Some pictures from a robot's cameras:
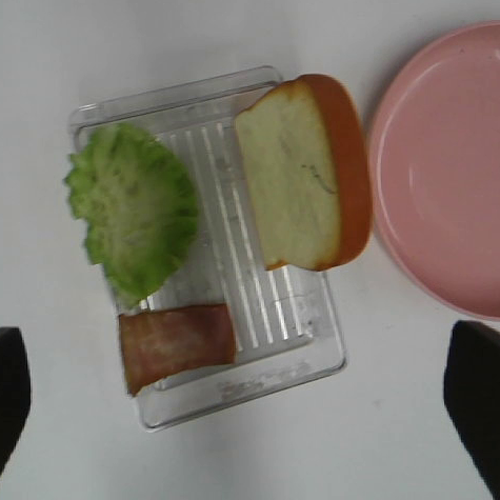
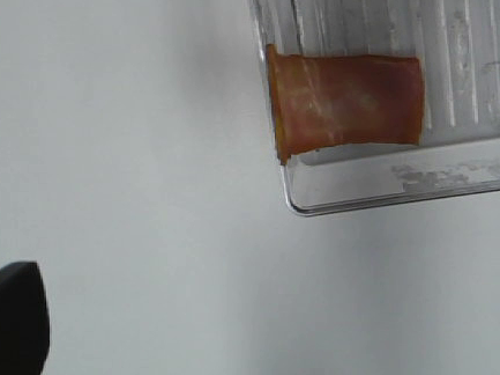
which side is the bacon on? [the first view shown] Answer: left
